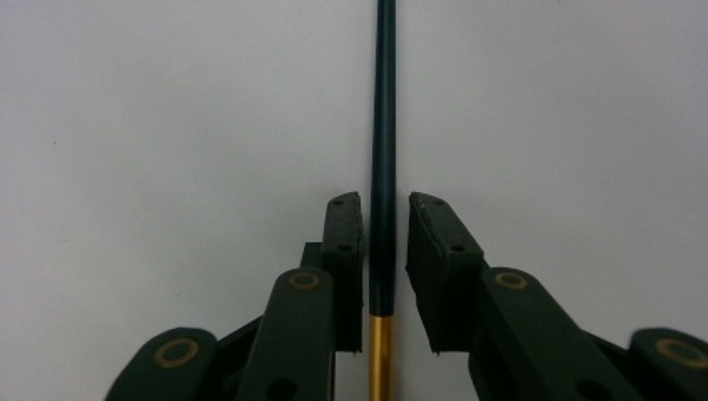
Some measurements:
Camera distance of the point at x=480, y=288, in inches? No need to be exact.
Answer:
From where the picture was taken, the point at x=480, y=288 is about 3 inches away.
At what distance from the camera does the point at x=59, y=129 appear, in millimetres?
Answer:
The distance between the lens and the point at x=59, y=129 is 113 millimetres.
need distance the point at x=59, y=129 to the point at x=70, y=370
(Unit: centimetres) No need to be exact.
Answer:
A straight line from the point at x=59, y=129 to the point at x=70, y=370 would be 8 centimetres long.
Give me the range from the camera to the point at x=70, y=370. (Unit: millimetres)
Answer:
In camera coordinates, the point at x=70, y=370 has a depth of 113 millimetres.
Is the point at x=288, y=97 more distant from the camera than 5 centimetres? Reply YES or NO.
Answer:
YES
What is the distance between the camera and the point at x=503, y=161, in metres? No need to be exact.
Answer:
The distance from the camera to the point at x=503, y=161 is 0.11 metres.
